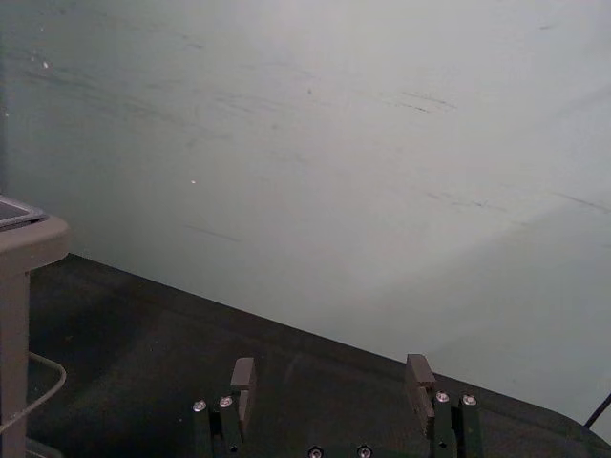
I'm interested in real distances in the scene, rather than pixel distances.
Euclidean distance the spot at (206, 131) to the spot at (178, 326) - 413 mm.
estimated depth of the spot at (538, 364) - 679 mm.
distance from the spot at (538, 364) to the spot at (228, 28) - 803 mm.
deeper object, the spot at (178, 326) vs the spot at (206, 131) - The spot at (206, 131).
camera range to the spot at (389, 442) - 299 mm.
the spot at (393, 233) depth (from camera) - 660 mm.
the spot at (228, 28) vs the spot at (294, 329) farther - The spot at (228, 28).
